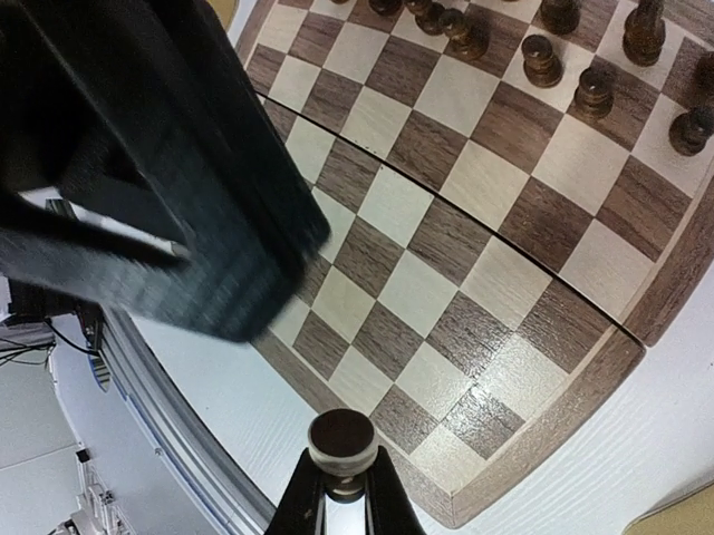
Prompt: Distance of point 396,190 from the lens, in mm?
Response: 173

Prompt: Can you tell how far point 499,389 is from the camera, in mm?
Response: 155

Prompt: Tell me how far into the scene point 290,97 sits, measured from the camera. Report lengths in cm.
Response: 20.2

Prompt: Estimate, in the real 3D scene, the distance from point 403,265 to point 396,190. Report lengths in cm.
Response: 3.5

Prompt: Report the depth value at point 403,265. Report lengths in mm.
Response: 176

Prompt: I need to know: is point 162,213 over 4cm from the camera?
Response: Yep

